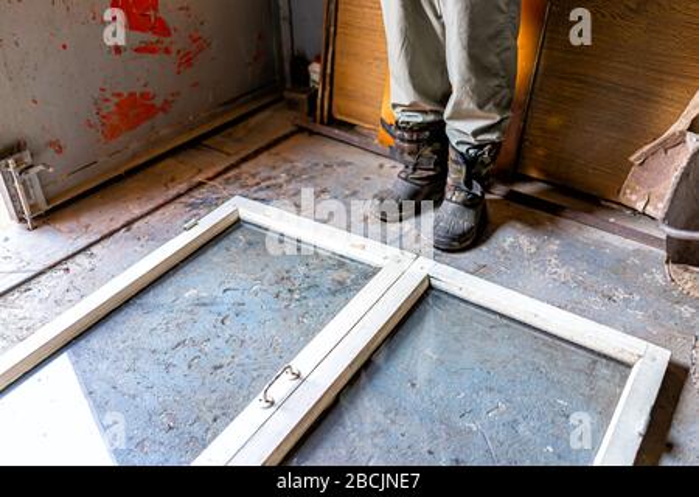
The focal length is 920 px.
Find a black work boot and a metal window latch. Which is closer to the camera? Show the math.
Black work boot: pixel (465, 198), depth ≈ 220.1 cm
Metal window latch: pixel (274, 381), depth ≈ 173.7 cm
Depths: 173.7 < 220.1
Closer to the camera: metal window latch
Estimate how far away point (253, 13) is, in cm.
271.8
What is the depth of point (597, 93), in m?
2.222
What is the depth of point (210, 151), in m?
2.589
